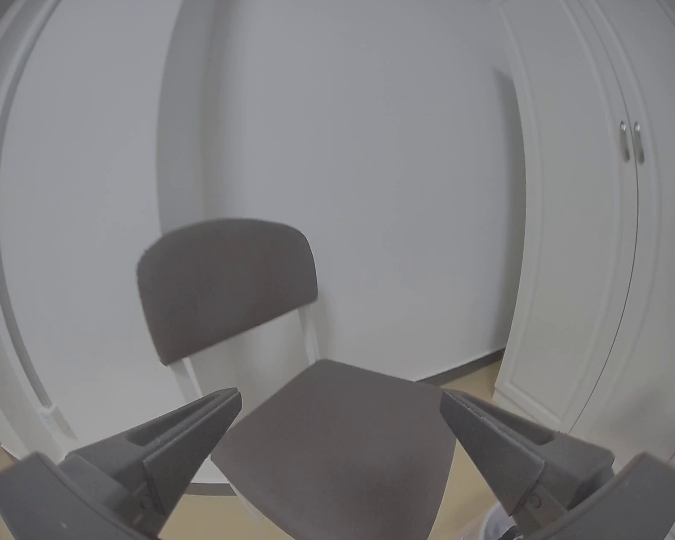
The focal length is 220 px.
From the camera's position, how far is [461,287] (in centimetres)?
87.1

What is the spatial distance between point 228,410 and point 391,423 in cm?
36.7

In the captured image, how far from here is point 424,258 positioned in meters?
0.79

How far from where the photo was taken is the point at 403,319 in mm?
821

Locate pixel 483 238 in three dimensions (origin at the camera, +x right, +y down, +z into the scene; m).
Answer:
(0.634, -0.146, 0.855)

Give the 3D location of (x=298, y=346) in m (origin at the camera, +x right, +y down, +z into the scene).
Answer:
(-0.137, 0.265, 0.727)

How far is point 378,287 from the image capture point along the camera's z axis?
0.77 metres

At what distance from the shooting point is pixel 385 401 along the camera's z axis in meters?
0.40

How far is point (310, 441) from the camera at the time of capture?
1.020 ft

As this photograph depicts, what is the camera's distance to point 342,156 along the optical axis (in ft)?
2.13

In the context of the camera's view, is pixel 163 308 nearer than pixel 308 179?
Yes

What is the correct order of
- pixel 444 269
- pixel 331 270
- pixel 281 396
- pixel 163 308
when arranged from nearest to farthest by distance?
pixel 163 308, pixel 281 396, pixel 331 270, pixel 444 269

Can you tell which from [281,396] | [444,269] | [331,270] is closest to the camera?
[281,396]

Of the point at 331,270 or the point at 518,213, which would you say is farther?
the point at 518,213

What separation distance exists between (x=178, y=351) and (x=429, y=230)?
812 mm

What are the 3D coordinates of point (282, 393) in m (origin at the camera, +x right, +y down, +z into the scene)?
(-0.120, 0.267, 0.429)

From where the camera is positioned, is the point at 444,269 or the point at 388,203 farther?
the point at 444,269

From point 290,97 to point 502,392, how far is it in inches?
54.58

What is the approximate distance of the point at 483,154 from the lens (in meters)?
0.78

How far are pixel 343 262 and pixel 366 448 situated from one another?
0.53 meters

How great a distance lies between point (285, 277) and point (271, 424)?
0.29 m

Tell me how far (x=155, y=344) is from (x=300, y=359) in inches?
21.53

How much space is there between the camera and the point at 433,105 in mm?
684
